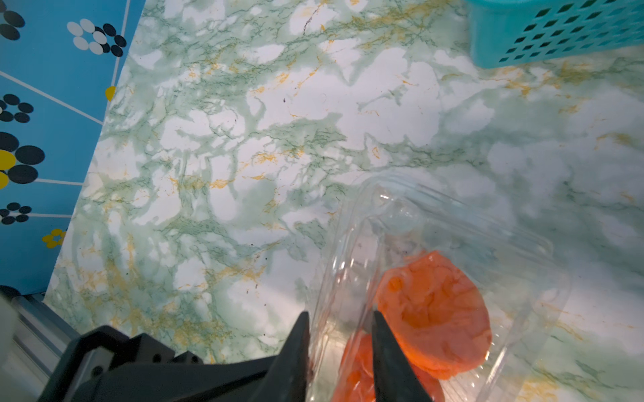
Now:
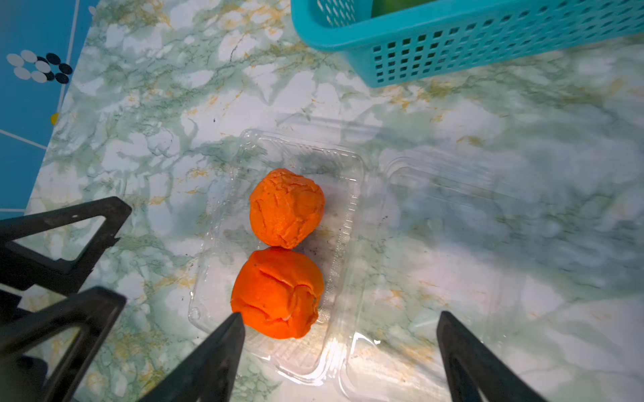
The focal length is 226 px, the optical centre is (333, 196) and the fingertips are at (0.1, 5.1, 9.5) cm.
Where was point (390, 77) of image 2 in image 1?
[518, 55]
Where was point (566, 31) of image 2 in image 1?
out of view
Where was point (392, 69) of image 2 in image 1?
[531, 45]
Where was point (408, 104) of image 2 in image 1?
[530, 90]
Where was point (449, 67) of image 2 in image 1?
[600, 45]
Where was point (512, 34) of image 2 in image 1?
out of view
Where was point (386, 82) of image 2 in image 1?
[508, 62]
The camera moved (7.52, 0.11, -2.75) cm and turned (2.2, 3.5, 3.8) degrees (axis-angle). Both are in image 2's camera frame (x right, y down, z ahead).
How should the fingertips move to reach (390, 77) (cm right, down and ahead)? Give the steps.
Match in image 1: (518, 55)
Lens distortion: small
With the camera's turn undone = (518, 55) rotated by (-2.2, -3.5, -3.8) degrees = (484, 62)
Shift in x = 484 - 390 = 94 px
Pixels from centre = 484 - 333 = 151 px
Depth = (focal length × move right - pixels from centre × move ahead) / shift = (226 × 7.52 - 151 × (-2.75)) / 94 = (1699.52 - (-415.25)) / 94 = 2114.77 / 94 = 22.5 cm
Right of the camera ≈ 5.7 cm
Down from the camera ≈ -11.2 cm
From the fingertips = (right, down, depth) - fingertips = (5.7, -11.2, 22.5) - (0.1, 5.1, 9.5) = (5.6, -16.3, 13.0) cm
Between the fingers? no
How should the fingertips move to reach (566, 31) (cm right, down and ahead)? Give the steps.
Match in image 1: out of view, so can't triangulate
Depth ≈ 17.5 cm
Right of the camera ≈ 18.2 cm
Down from the camera ≈ -12.1 cm
From the fingertips = (right, down, depth) - fingertips = (18.2, -12.1, 17.5) - (0.1, 5.1, 9.5) = (18.1, -17.2, 8.0) cm
Between the fingers? no
